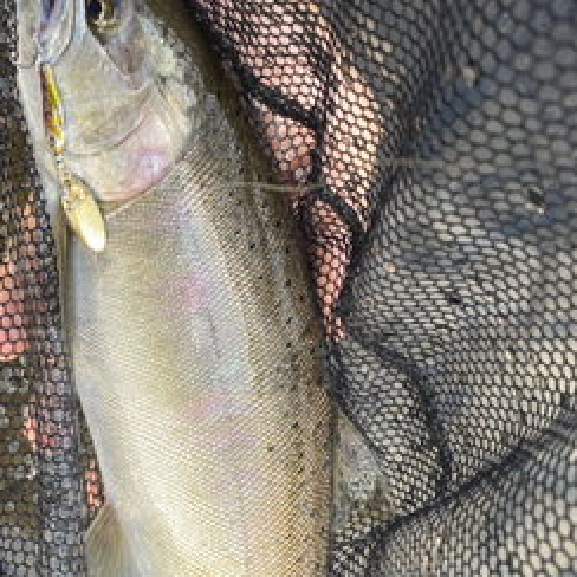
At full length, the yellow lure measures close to 75 millimeters.
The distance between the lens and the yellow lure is 399 millimeters.
